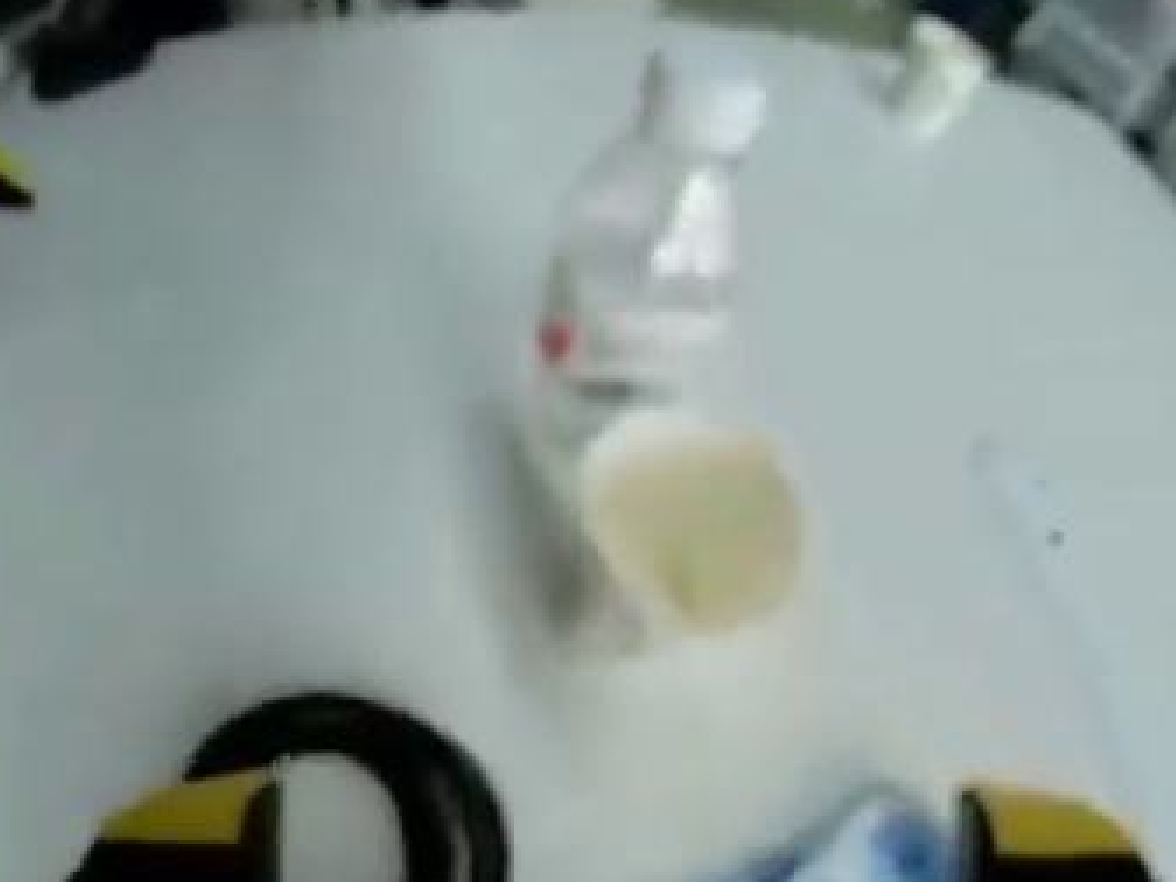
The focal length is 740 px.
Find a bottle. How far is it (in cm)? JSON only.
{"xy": [635, 302], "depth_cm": 20.7}
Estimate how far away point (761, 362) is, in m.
0.36
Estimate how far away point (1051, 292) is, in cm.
47.0
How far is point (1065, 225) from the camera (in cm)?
53.7
